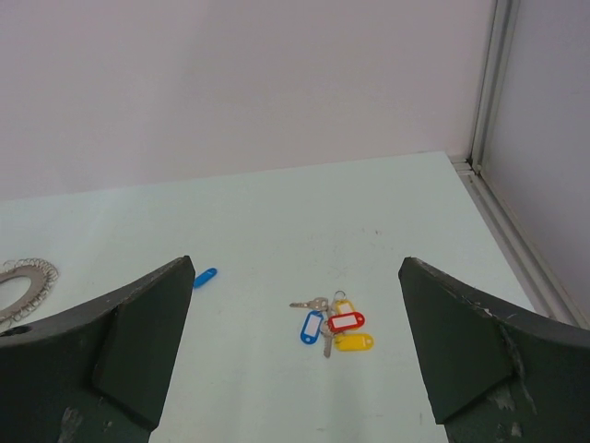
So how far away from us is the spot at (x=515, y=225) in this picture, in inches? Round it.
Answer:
Roughly 23 inches.
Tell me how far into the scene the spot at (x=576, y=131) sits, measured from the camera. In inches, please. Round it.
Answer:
The spot at (x=576, y=131) sits about 18 inches away.
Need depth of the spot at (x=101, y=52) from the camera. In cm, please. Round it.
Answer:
It's about 63 centimeters away.
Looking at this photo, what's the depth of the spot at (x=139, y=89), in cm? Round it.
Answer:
67 centimeters, roughly.
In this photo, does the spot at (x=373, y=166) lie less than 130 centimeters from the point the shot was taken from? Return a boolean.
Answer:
True
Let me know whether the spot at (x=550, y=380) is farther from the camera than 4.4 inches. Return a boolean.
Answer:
False
